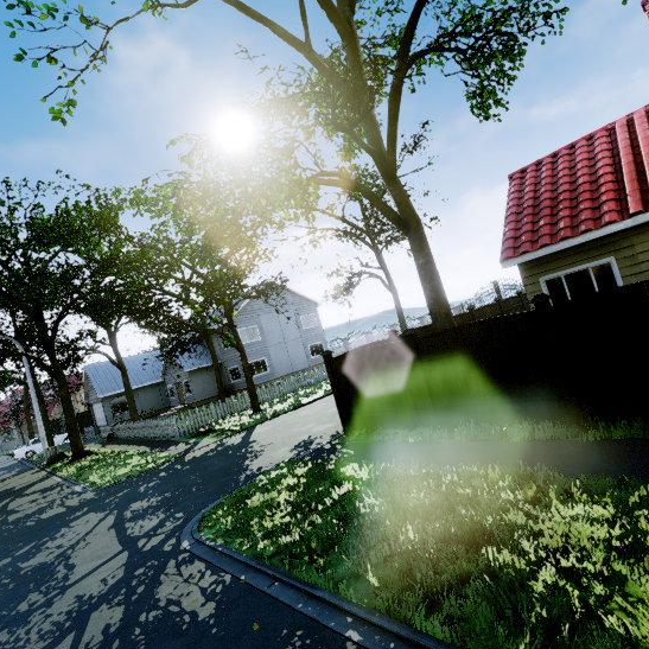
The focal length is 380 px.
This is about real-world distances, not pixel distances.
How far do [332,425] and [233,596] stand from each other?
7649mm

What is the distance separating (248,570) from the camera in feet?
17.2

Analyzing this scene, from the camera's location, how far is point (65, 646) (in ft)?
16.0

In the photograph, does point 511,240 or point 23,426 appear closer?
point 511,240

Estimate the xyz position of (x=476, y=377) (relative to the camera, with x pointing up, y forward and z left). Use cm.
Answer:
(-104, 732, -300)

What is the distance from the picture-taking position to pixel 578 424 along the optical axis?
6.06 m

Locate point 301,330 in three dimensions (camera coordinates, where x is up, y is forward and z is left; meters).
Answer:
(-0.56, 38.08, 2.11)

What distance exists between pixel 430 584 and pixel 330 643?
1049mm

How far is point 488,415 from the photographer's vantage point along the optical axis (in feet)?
23.9

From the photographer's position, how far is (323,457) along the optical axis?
9127mm

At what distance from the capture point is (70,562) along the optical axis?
7.49 metres

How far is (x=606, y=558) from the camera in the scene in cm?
330

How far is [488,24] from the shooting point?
34.8 feet

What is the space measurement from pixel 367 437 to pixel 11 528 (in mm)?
10558

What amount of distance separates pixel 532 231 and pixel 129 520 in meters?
13.2

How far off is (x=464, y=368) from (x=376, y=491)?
2.95m

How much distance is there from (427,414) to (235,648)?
5.58 m

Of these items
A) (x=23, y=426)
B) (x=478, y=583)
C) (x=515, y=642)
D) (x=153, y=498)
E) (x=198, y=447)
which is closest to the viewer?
(x=515, y=642)

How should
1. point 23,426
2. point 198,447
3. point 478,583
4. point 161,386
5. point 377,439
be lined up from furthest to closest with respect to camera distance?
point 23,426
point 161,386
point 198,447
point 377,439
point 478,583

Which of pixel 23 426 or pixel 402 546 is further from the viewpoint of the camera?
pixel 23 426

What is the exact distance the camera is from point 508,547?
3.91m

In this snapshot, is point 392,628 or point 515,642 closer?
point 515,642

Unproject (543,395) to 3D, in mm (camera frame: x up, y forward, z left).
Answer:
(-1237, 6428, -3835)
